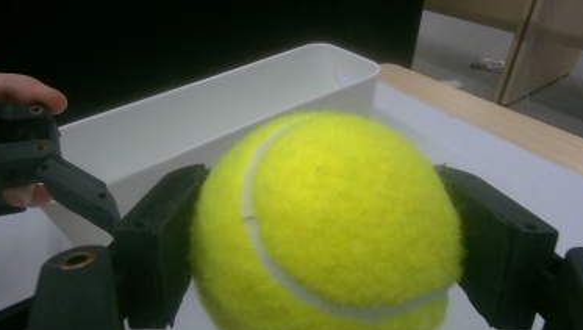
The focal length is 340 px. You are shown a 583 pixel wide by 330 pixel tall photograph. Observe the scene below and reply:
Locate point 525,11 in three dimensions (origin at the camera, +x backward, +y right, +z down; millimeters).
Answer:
(-1410, 974, -637)

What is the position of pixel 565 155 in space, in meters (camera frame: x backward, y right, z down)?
(-0.370, 0.297, -0.010)

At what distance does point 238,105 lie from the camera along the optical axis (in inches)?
13.10

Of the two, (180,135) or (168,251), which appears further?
(180,135)

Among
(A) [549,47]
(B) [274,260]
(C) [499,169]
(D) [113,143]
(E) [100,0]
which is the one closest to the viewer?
(B) [274,260]

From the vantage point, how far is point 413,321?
7.0 centimetres

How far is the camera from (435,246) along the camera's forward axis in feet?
0.240

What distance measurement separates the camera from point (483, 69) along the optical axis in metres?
1.980

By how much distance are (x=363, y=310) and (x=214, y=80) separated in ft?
0.909

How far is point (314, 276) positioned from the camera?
0.065 meters

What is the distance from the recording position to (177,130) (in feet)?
1.010

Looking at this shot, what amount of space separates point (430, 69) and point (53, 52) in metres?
1.889

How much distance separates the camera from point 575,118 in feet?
5.099

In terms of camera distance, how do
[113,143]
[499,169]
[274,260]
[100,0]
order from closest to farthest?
[274,260], [113,143], [499,169], [100,0]

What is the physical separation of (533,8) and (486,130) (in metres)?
1.376

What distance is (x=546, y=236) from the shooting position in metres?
0.066

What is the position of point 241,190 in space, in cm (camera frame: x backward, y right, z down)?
(-7.2, -1.1, 0.5)

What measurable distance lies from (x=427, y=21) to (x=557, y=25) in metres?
1.446

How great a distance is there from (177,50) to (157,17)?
11.1 centimetres

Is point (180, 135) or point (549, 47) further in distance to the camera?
point (549, 47)

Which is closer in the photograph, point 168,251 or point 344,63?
point 168,251

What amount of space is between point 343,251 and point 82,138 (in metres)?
0.271

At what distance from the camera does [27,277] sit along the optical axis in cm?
26.9
